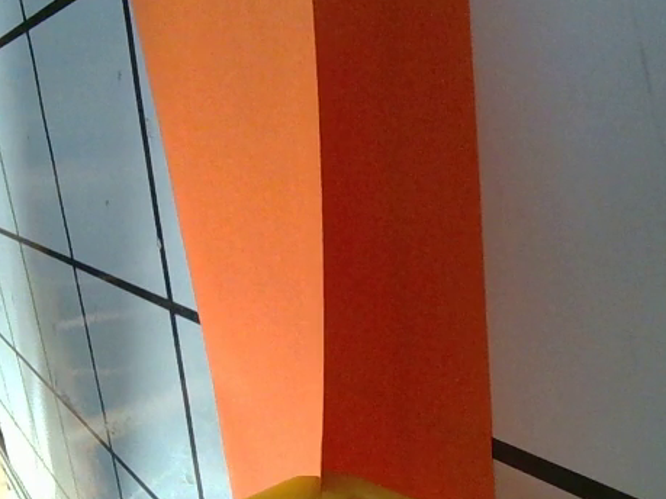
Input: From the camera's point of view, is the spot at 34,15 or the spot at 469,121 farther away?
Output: spot at 34,15
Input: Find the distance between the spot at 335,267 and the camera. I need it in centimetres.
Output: 9.4
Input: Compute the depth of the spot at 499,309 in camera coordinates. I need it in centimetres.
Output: 8.9
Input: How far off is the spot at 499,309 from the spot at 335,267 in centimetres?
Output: 2.7
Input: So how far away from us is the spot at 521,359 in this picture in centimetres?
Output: 8.8
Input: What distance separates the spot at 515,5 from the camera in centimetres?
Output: 7.9
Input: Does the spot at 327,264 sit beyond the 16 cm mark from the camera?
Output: No.
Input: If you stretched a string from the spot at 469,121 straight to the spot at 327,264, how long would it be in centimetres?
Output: 3.1
